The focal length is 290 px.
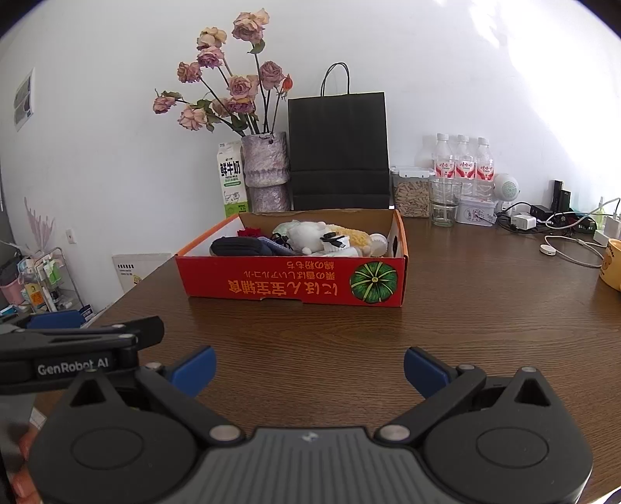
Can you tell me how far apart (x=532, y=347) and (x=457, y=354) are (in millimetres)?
103

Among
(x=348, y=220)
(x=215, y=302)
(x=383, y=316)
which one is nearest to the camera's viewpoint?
(x=383, y=316)

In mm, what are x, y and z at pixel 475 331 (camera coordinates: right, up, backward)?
(195, -62, -300)

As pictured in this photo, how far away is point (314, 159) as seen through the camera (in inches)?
27.37

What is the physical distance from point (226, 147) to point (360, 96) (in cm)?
40.2

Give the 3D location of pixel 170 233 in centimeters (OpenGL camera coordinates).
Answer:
(-55.0, 18.0, -102.9)

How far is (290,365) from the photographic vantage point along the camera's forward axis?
0.29m

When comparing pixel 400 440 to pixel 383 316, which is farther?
pixel 383 316

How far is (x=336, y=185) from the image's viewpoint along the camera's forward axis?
71.1 cm

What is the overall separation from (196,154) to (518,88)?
3.453ft

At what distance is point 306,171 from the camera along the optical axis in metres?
0.71

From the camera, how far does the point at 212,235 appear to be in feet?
1.61

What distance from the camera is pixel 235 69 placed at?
0.69m

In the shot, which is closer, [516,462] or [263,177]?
[516,462]

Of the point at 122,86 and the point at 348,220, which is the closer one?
the point at 348,220

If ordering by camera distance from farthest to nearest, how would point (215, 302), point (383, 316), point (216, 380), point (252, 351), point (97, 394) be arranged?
point (215, 302), point (383, 316), point (252, 351), point (216, 380), point (97, 394)

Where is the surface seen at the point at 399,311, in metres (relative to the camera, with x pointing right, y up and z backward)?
(0.113, -0.040, -0.355)

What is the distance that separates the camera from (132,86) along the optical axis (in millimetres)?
761

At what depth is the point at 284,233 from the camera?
511 millimetres

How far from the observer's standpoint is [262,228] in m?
0.59

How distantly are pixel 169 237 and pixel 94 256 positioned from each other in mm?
603

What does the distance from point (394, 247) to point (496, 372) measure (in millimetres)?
264

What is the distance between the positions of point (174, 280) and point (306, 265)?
0.943ft
